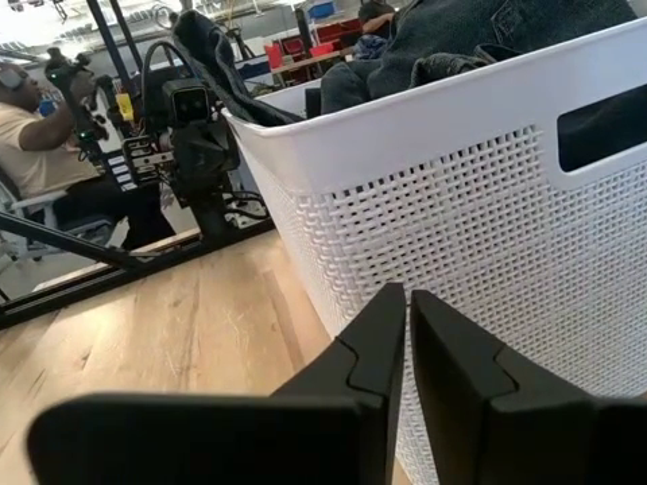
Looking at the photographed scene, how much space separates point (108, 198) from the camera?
228.0 centimetres

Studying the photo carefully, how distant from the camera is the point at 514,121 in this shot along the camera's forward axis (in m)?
0.158

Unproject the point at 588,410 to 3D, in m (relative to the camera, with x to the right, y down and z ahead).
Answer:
(0.021, 0.014, 0.033)

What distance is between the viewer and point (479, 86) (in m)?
0.148

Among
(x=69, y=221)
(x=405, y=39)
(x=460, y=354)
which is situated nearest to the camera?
(x=460, y=354)

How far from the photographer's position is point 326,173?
0.149 meters

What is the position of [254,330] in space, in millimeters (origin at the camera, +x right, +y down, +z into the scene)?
(-73, 94, 474)

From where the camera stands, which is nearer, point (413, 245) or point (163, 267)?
point (413, 245)

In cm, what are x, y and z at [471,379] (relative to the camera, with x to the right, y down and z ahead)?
(2.1, 1.9, 6.0)

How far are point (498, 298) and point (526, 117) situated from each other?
7.9 centimetres

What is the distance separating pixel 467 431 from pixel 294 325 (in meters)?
0.403

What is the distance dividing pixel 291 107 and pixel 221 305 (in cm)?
25.5

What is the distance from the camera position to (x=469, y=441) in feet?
0.193

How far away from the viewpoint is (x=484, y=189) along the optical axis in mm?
166

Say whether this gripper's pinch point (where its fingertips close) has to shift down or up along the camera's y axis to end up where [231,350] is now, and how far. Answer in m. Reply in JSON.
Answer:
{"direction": "down", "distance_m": 0.091}

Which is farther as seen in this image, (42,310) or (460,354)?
(42,310)

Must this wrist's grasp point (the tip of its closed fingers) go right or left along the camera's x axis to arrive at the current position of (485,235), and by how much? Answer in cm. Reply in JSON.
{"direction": "right", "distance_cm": 4.7}

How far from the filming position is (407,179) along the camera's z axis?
15.6 cm

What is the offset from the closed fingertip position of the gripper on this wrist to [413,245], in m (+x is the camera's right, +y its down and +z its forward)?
(0.015, -0.018, 0.060)

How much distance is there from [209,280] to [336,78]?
361 mm

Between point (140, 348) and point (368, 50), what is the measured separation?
135.22 inches

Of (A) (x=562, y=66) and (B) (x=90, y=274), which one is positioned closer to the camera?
(A) (x=562, y=66)

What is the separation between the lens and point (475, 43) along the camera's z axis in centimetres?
30.5

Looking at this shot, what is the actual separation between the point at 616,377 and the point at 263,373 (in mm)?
279

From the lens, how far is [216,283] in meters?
0.619

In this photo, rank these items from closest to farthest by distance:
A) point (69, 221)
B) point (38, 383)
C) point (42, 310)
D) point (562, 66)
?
point (562, 66)
point (38, 383)
point (42, 310)
point (69, 221)

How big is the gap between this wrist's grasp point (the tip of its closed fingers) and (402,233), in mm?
61
